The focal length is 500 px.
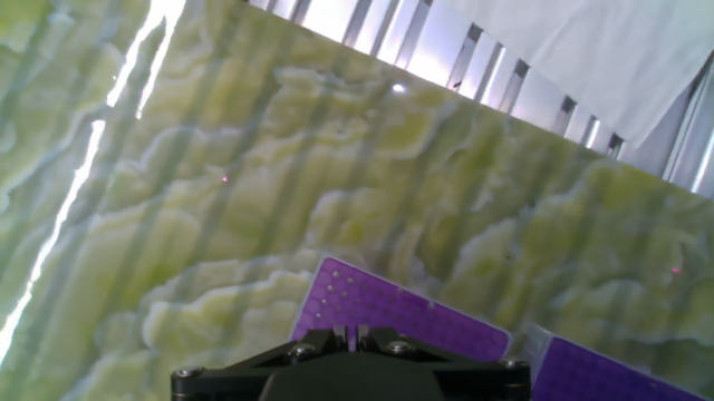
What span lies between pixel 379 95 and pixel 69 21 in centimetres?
22.1

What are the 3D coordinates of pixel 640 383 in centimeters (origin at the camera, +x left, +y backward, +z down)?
(-16.5, -29.8, 11.0)

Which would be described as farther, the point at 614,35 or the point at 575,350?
the point at 614,35

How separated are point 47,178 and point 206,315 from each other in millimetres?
144

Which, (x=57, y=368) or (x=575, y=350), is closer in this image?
(x=575, y=350)

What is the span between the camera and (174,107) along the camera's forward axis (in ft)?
1.15

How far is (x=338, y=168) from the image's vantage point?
348mm

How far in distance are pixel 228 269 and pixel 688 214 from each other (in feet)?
1.05

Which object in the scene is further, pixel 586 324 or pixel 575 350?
pixel 586 324

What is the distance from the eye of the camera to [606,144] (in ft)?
1.16

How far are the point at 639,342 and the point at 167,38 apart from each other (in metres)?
0.39

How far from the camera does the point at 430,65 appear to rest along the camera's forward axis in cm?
35.4

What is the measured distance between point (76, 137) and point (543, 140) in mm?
322

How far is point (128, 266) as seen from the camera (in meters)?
0.34

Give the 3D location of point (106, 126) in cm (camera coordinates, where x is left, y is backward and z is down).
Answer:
(17.4, -34.8, -4.8)

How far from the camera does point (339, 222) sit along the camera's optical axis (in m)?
0.35

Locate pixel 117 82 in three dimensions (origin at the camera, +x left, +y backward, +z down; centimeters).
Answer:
(16.7, -34.9, -7.8)

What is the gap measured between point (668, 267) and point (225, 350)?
0.31 m

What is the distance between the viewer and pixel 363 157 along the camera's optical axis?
0.35m

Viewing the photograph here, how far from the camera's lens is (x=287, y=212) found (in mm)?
346

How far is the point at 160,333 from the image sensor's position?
34.2 cm
